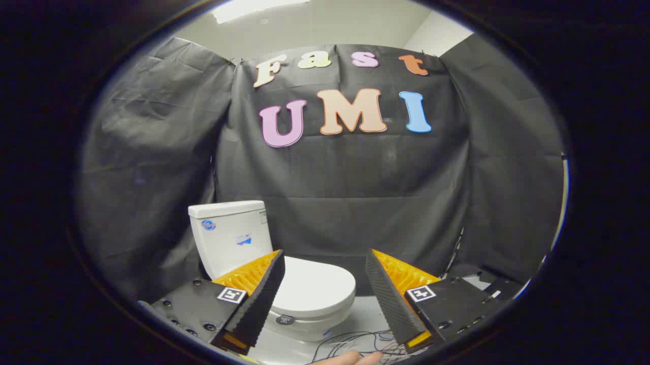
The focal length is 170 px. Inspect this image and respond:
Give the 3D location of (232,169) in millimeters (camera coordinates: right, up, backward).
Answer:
(-583, 140, -883)

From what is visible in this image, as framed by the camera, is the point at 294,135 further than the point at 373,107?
Yes

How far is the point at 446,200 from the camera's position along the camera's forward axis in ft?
2.46

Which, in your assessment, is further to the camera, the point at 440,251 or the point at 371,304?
the point at 440,251

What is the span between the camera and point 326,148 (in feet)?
2.71

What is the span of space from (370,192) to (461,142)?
673 millimetres

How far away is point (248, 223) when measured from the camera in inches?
24.60

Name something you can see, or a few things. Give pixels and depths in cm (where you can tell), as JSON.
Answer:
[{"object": "toilet lid", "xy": [317, 288]}, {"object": "cistern", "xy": [231, 235], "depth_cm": 53.8}, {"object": "white toilet", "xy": [284, 284]}]

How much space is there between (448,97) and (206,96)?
1.54 metres

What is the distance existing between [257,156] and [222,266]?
0.70 meters

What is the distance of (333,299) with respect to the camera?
1.200 feet

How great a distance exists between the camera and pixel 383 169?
0.80 m

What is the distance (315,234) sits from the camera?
2.806 ft

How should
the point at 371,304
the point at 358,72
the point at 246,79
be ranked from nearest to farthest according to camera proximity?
1. the point at 371,304
2. the point at 358,72
3. the point at 246,79

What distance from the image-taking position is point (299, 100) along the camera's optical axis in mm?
803

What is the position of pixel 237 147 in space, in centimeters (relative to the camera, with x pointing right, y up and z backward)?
(-57.1, 30.0, -89.5)

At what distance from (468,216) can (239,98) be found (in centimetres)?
171.5

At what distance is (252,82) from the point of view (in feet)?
2.79
